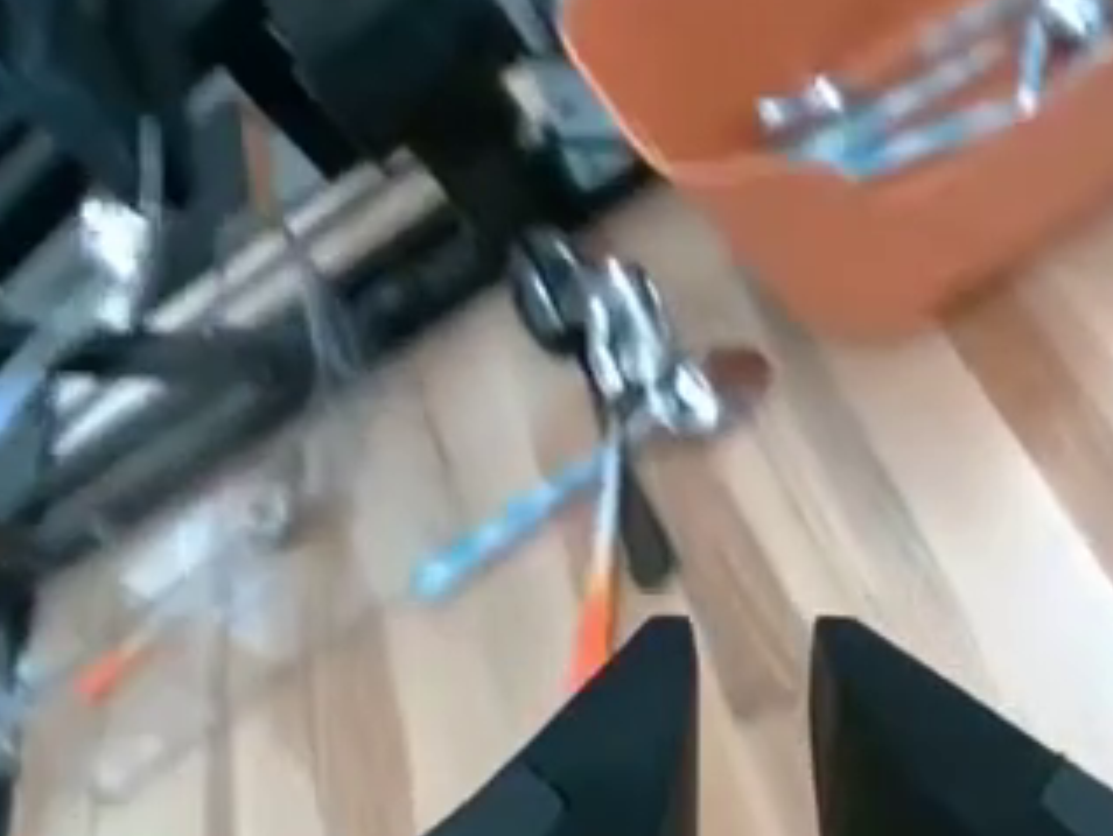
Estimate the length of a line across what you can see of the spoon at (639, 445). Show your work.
Real span ~ 17.6 cm
Edge pixels: (434, 601), (761, 354)
Span in pixels = sqrt((761 - 434)**2 + (601 - 354)**2) = 410 px
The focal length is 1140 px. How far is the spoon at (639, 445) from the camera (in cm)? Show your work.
Depth = focal length * real span / span in pixels = 1140 * 17.6 / 410 = 48.9 cm
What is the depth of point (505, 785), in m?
0.072
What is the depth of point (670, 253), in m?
0.541
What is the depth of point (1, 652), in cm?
61.0
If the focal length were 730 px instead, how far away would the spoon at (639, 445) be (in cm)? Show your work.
Depth = focal length * real span / span in pixels = 730 * 17.6 / 410 = 31.3 cm
